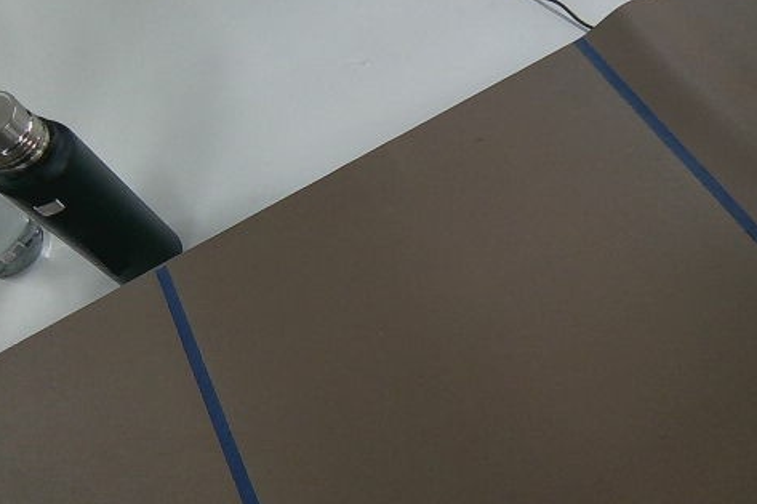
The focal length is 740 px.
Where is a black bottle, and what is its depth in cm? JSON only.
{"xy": [36, 157], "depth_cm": 54.5}
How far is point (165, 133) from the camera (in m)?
0.80
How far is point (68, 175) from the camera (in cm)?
56.4
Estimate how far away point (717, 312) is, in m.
0.52
